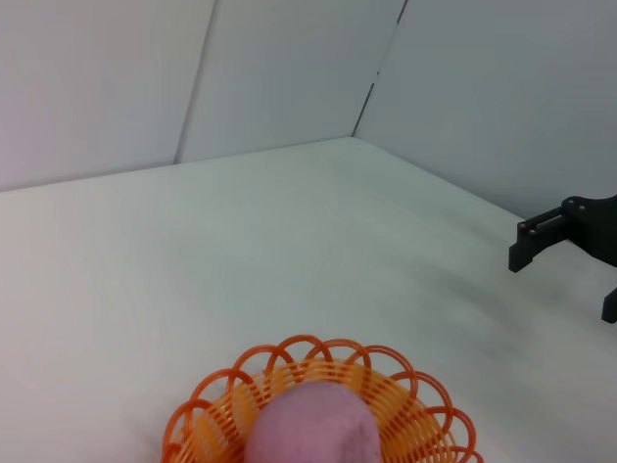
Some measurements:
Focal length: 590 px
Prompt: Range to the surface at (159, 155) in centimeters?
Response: The depth is 55.6cm.

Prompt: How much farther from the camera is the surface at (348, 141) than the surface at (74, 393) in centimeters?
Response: Approximately 56.5cm.

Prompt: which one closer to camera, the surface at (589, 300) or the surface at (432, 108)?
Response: Going with the surface at (589, 300).

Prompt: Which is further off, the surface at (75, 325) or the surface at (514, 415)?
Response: The surface at (514, 415).

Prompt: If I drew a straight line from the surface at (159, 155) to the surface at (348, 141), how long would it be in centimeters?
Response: Estimated: 36.8cm.

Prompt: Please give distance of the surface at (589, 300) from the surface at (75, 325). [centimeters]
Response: That's roughly 50.4cm.

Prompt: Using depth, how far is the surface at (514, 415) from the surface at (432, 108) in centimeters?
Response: That's roughly 53.5cm.

